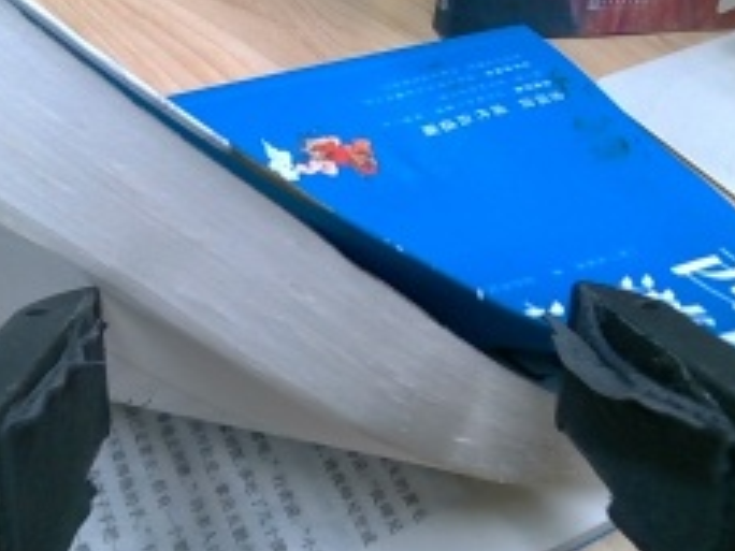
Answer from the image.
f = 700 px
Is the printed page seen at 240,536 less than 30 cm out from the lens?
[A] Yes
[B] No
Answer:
A
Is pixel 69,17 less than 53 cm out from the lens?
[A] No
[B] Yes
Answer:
B
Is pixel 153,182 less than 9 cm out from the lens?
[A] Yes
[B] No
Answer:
B
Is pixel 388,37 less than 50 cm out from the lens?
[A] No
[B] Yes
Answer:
B
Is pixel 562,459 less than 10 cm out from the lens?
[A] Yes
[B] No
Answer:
B
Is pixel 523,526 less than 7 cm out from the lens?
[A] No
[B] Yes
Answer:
A
